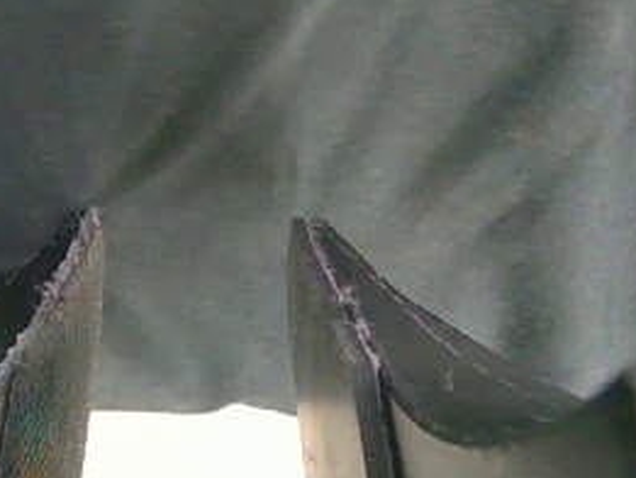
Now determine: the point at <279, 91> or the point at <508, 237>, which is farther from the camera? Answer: the point at <508, 237>
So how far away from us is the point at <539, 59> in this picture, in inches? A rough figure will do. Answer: approx. 6 inches
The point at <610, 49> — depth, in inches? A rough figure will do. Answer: approx. 6 inches
